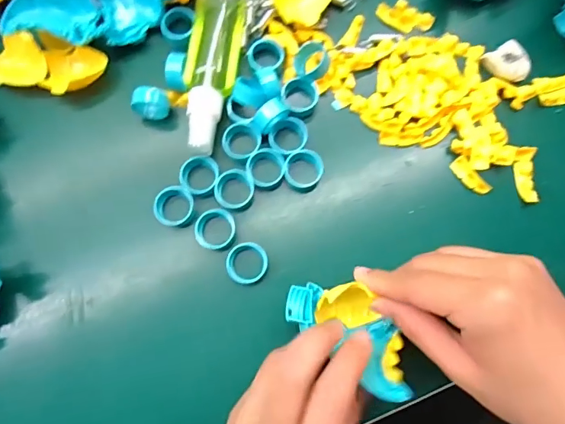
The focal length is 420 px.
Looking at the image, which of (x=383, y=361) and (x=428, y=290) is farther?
(x=383, y=361)

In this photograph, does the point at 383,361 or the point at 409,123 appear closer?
the point at 383,361

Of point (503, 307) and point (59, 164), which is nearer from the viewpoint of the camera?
point (503, 307)

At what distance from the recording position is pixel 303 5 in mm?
303

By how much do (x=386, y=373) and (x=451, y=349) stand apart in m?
0.038

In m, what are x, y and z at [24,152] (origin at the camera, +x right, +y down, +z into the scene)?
(-0.194, -0.044, 0.317)

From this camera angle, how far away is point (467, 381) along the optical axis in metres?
0.205

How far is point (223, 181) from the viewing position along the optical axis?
0.287m

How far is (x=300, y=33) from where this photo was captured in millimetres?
310

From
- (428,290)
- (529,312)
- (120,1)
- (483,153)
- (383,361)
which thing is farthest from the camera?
(120,1)

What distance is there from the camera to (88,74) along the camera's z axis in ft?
0.984

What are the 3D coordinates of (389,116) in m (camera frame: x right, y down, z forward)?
(0.074, -0.066, 0.293)

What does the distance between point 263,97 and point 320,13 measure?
8.0 centimetres

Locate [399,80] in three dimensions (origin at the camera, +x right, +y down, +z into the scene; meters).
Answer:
(0.083, -0.094, 0.302)

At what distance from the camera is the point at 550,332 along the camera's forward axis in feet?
0.603

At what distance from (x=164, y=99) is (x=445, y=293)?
0.711 ft

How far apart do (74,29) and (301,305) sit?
235 millimetres

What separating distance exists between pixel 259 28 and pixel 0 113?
197 millimetres

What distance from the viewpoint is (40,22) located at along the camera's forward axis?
0.289 m

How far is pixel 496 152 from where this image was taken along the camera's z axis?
0.283 m

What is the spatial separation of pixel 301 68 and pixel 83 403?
0.620 meters

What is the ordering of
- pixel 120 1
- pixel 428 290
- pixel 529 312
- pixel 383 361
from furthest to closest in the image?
pixel 120 1 > pixel 383 361 > pixel 428 290 > pixel 529 312

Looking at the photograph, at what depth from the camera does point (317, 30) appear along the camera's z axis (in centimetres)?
31.1
